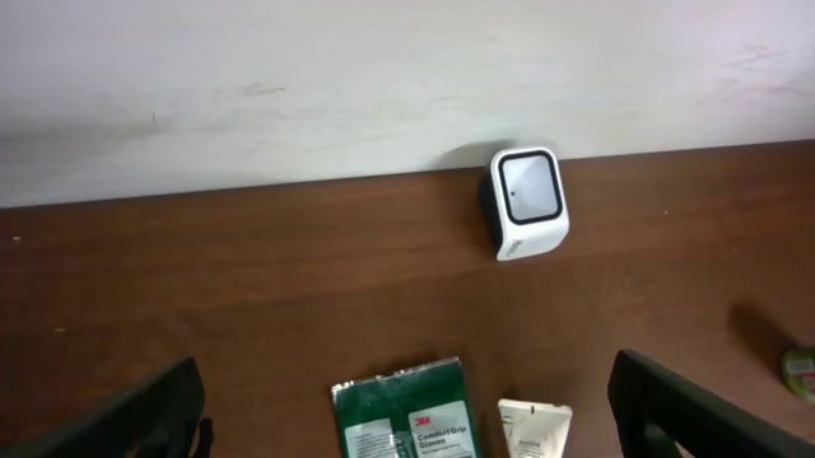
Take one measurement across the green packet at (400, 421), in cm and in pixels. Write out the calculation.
Real size: about 14.1 cm
Opposite edges: (339, 434), (470, 407)
Size in pixels = sqrt((470 - 339)^2 + (434 - 407)^2) = 134 px
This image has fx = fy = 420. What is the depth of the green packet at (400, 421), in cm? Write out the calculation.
Distance from the camera = focal length * real size / size in pixels = 420 * 14.1 / 134 = 44.2 cm
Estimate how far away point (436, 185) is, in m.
0.572
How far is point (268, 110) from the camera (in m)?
0.411
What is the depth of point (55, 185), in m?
0.464
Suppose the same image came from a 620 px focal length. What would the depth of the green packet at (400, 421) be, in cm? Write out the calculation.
Distance from the camera = focal length * real size / size in pixels = 620 * 14.1 / 134 = 65.2 cm
